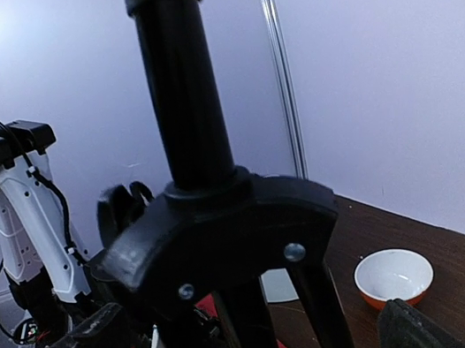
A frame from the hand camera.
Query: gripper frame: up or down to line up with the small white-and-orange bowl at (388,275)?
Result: down
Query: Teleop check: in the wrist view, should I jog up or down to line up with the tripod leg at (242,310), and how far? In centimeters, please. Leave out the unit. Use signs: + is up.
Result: +1.2
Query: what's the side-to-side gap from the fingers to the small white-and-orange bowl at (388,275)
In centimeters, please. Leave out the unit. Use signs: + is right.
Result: +21.9
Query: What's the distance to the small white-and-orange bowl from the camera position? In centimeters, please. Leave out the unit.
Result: 41.9
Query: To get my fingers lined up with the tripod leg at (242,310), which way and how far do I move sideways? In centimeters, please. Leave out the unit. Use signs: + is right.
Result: -0.4
